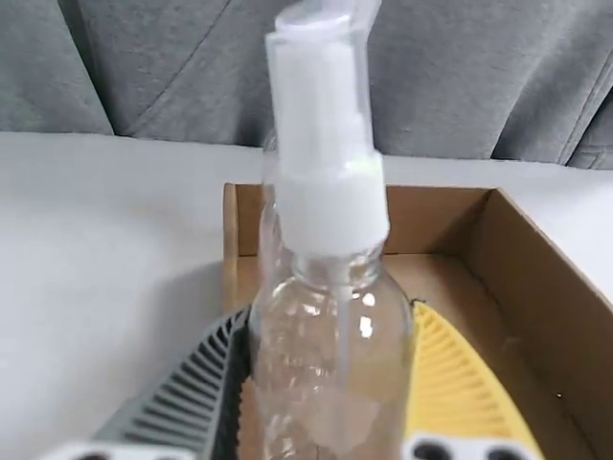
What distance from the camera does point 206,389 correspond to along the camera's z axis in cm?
8.8

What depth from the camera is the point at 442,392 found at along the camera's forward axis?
8.6 cm

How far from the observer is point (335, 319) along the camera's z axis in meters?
0.09

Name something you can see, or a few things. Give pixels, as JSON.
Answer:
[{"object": "clear spray bottle", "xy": [330, 375]}, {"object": "cardboard box", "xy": [536, 278]}]

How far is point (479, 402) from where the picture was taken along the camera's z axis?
0.272 ft

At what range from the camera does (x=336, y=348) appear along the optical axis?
0.09 m
